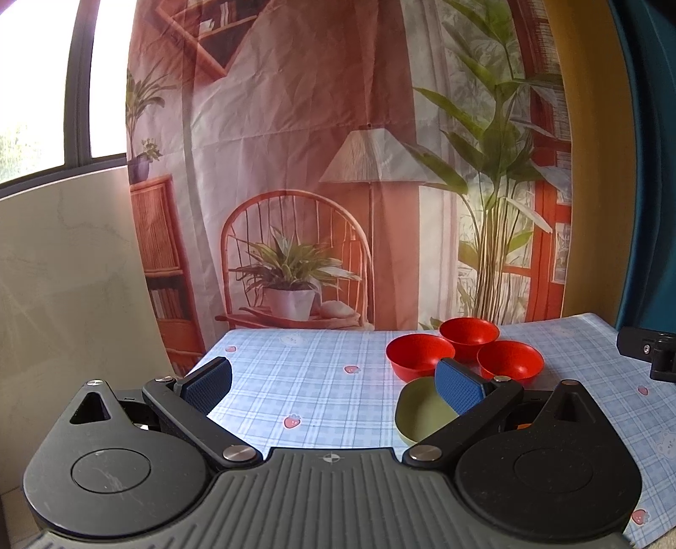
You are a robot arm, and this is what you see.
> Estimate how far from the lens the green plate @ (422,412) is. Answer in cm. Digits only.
43.8
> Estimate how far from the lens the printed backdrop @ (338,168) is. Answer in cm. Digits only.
69.8
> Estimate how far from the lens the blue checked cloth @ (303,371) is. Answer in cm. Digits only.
57.6
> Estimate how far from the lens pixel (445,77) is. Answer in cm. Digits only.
57.0
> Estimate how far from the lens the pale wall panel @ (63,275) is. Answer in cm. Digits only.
78.4
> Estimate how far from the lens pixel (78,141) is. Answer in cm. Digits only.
83.4
